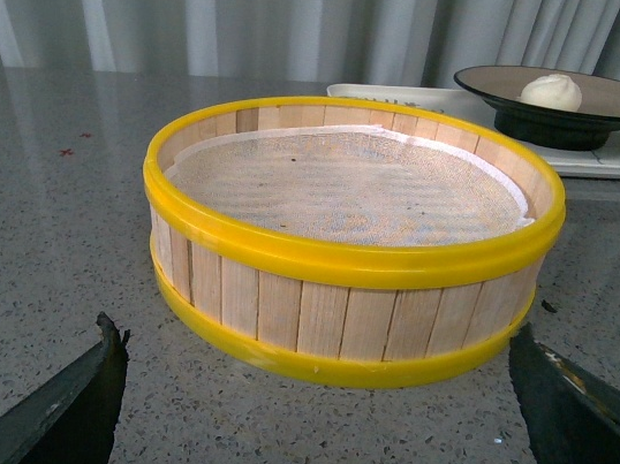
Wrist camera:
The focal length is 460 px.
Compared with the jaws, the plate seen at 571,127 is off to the right.
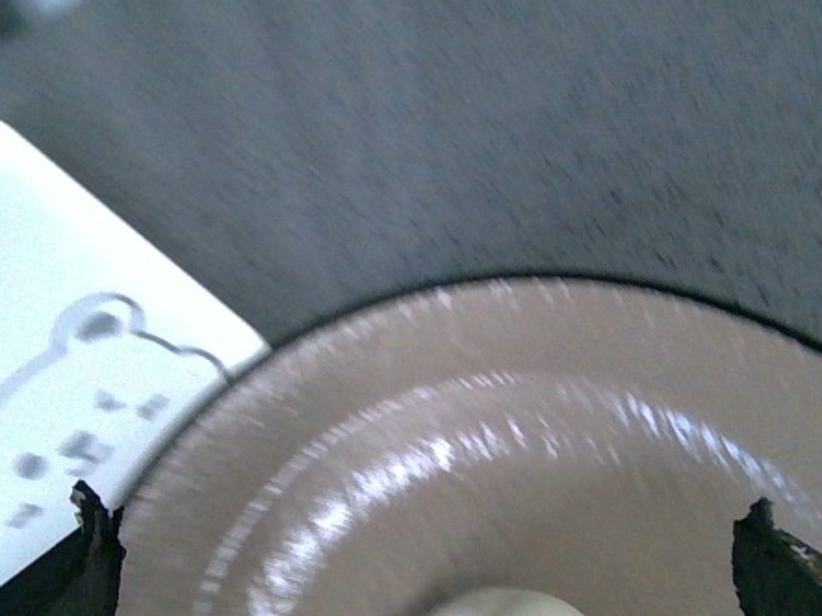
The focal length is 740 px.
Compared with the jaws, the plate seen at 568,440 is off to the right.
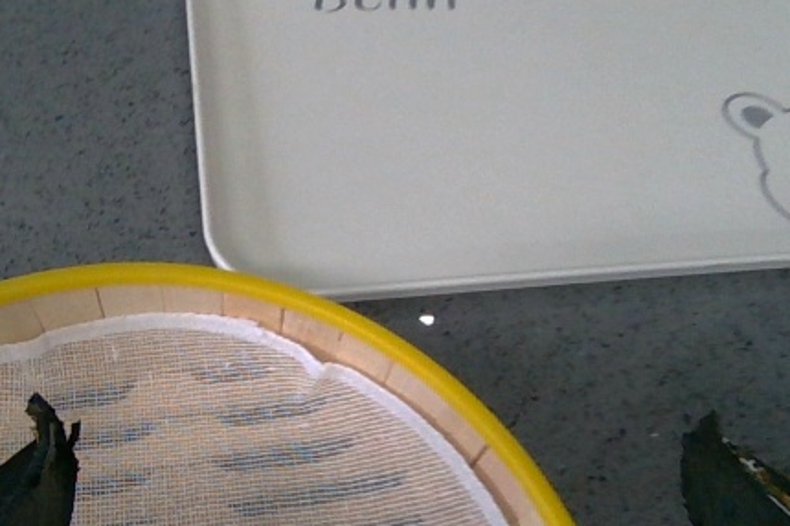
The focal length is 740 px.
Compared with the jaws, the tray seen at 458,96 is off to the right.
